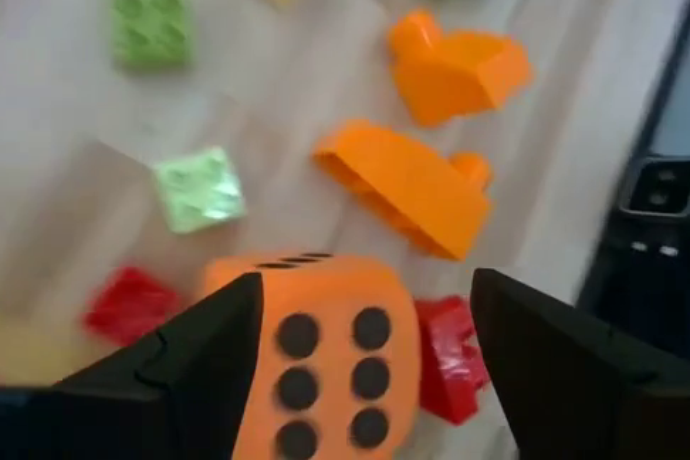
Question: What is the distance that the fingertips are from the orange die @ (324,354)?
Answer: Roughly 0.065 m.

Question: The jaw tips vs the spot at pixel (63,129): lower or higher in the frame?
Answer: Lower.

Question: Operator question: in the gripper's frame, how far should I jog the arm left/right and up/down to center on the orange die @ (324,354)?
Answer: 0.011 m to the left, 0.050 m down.

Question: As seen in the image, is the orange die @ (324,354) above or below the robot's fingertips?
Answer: Below.

